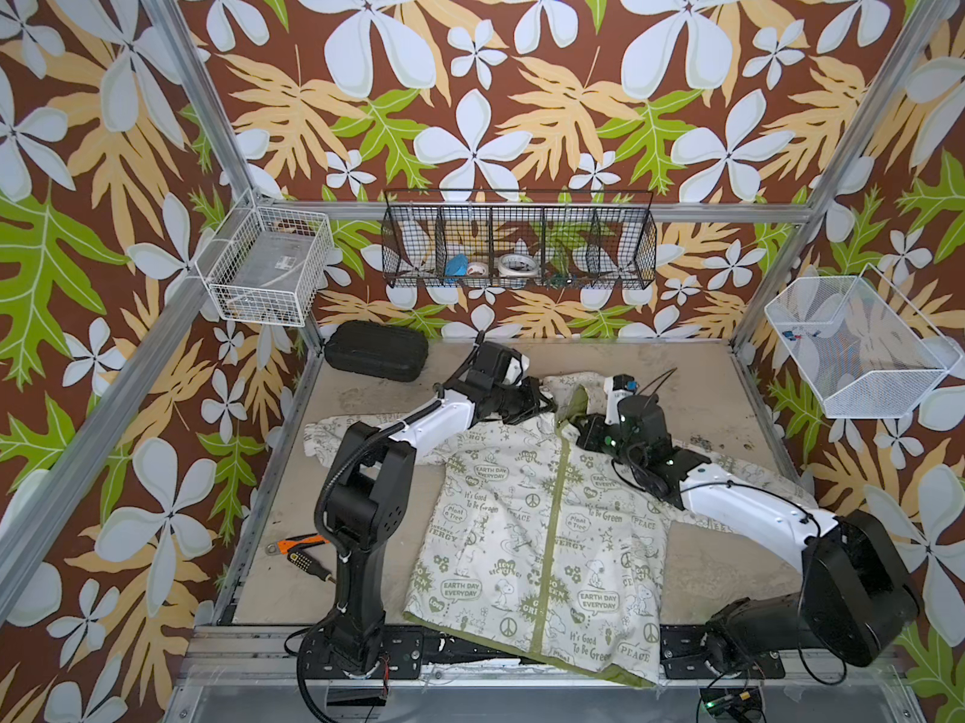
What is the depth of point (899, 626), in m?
0.437
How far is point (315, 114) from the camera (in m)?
0.821
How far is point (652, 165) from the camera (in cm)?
89.4
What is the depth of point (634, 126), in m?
0.836
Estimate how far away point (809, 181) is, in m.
0.926
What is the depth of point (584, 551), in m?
0.863
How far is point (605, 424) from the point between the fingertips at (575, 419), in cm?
10.3
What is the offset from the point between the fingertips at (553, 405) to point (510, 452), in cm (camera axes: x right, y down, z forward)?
-9.0, 10.9, 6.7
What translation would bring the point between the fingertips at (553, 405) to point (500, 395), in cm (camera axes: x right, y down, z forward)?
-11.1, -2.3, -11.5
